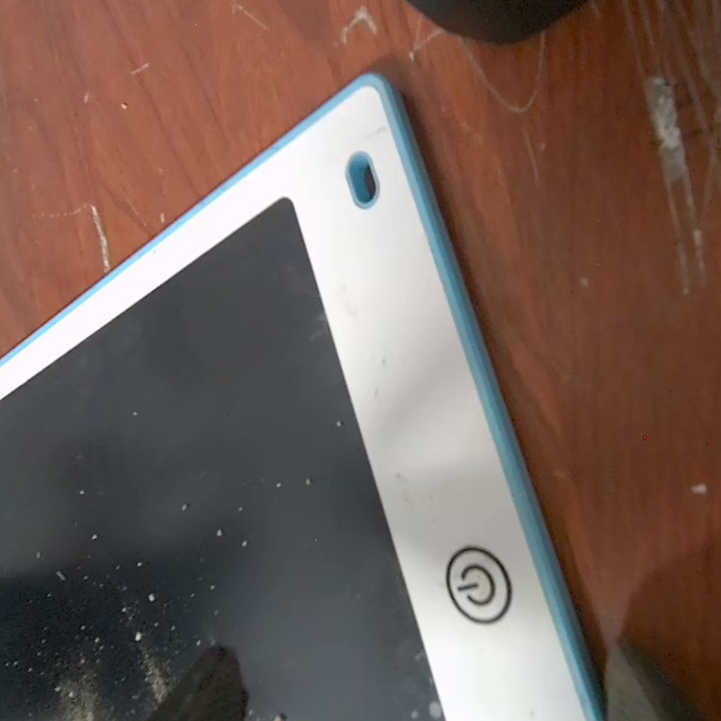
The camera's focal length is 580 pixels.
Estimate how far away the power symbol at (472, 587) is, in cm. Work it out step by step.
Physical size ≈ 1.2 cm
Endpoints: (450, 597), (507, 572)
Size in the image = √((507 - 450)² + (597 - 572)²) = 62 px
Depth = focal length × physical size / size in the image = 580 × 1.2 / 62 = 11.2 cm
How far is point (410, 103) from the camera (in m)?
0.108
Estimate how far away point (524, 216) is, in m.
0.099
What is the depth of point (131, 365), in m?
0.152
